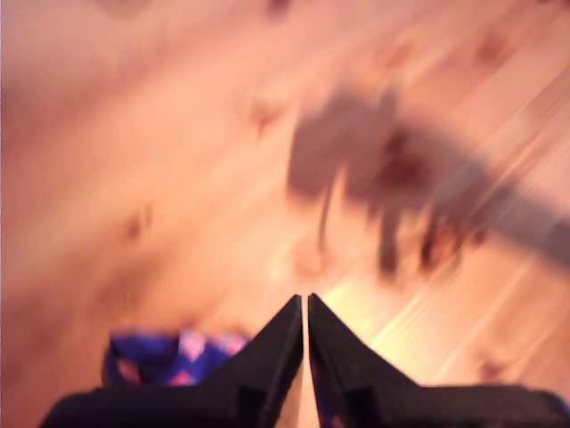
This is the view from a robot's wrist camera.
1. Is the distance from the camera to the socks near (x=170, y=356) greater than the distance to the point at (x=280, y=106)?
No.
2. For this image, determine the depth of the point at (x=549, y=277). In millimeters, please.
Looks like 341 millimeters.
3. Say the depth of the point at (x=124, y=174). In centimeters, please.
The point at (x=124, y=174) sits about 32.5 centimeters away.
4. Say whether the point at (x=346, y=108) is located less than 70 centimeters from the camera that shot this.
Yes.
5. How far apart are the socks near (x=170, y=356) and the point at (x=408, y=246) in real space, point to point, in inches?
8.0 inches or so.
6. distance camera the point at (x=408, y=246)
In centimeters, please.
Its depth is about 33.7 centimeters.
